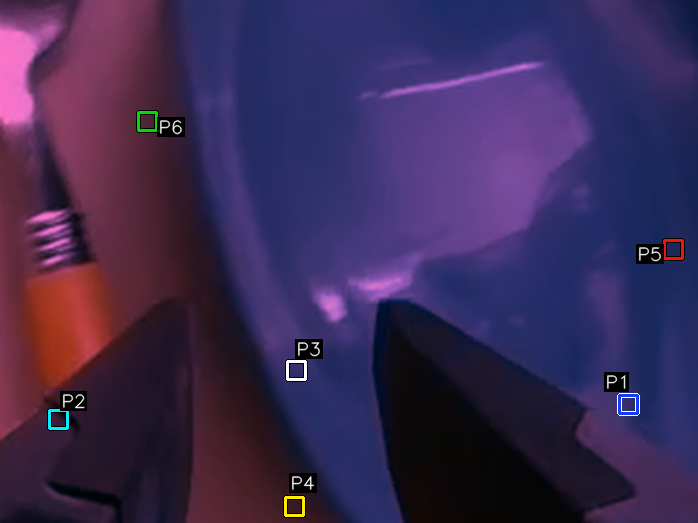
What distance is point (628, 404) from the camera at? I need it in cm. Roughly 25.5 centimeters.
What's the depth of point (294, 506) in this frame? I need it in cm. Roughly 16.9 centimeters.
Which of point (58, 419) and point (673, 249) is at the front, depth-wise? Point (58, 419).
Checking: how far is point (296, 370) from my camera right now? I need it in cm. Roughly 13.8 centimeters.
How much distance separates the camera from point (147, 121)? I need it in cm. Roughly 16.1 centimeters.
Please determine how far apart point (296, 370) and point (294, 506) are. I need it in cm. Roughly 4.3 centimeters.
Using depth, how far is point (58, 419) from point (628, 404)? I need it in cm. Roughly 21.2 centimeters.
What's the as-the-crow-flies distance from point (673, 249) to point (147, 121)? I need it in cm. Roughly 18.8 centimeters.
